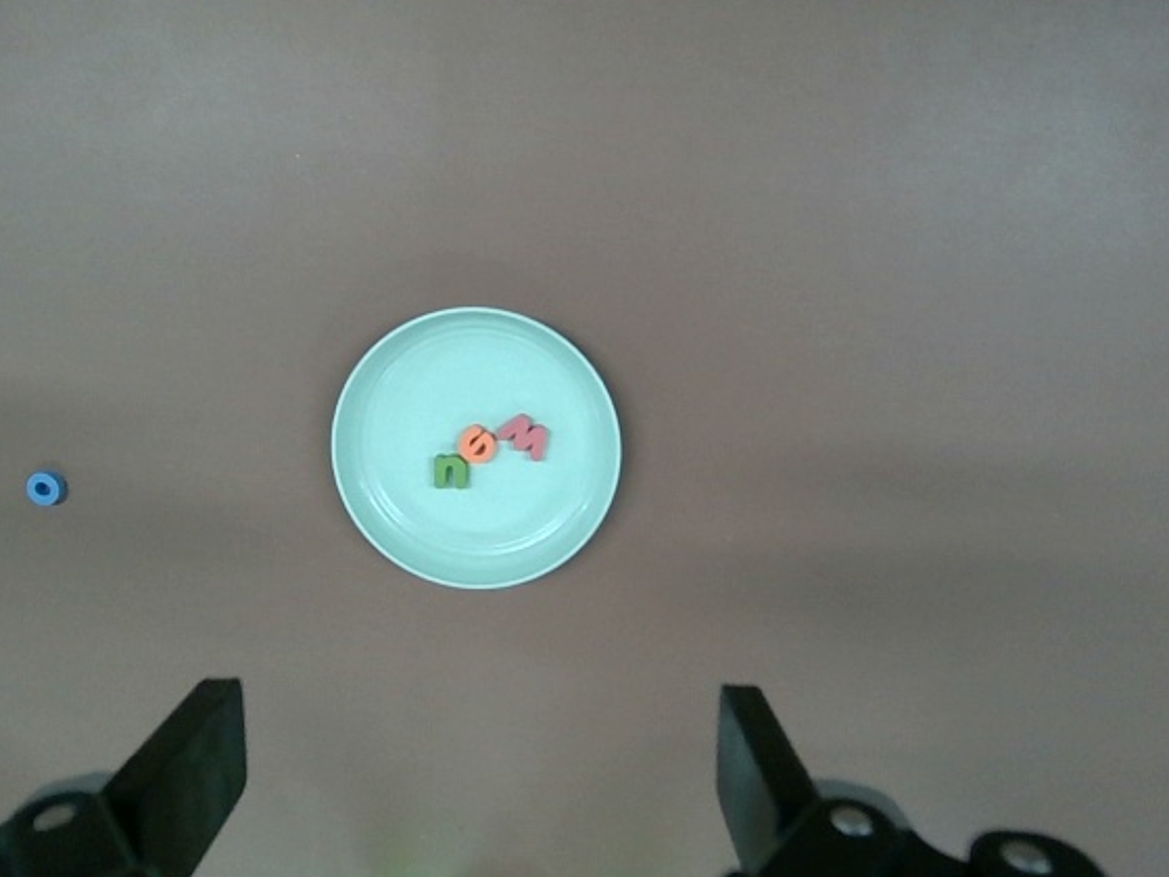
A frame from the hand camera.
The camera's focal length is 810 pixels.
### Would you mind estimating how wide the blue plate is?
198 millimeters

### Give the depth of the blue plate relative to the camera.
559 millimeters

